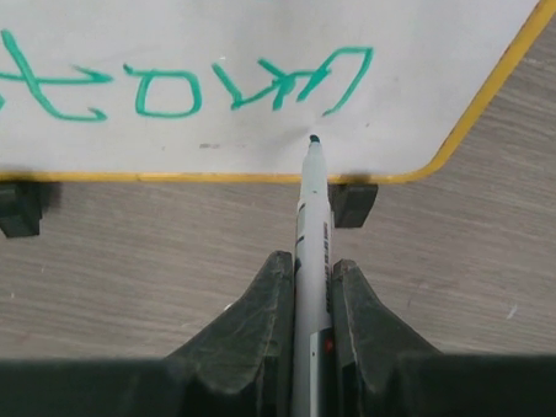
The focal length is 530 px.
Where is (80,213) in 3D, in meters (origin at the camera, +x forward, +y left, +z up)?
(0.253, 0.090, -0.002)

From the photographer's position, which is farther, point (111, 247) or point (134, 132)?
point (111, 247)

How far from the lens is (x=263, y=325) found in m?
0.094

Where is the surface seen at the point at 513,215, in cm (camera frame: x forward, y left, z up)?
(27.0, -12.4, -0.4)

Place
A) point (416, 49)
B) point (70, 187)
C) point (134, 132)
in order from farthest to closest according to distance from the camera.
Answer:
point (70, 187), point (134, 132), point (416, 49)

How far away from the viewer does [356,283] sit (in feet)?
0.380

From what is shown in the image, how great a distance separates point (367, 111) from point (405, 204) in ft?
0.315

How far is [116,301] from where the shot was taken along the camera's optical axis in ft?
0.875

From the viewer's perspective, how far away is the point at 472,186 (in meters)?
0.263

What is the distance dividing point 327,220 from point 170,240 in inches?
5.00

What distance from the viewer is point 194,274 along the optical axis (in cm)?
26.6

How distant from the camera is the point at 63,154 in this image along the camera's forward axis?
0.205 m

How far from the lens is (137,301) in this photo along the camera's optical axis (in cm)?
26.8

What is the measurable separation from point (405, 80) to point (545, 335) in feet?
0.674

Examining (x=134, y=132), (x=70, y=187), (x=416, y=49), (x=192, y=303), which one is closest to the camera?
(x=416, y=49)

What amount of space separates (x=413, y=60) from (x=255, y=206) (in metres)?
0.122

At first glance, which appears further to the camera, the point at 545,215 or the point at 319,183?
the point at 545,215

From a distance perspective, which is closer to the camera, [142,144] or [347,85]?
[347,85]

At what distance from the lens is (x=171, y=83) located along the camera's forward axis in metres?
0.165

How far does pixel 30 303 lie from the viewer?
0.864ft

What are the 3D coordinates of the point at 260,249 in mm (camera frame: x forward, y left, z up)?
(264, 8, -20)

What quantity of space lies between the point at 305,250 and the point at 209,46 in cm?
6.3

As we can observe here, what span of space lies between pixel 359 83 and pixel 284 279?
74mm
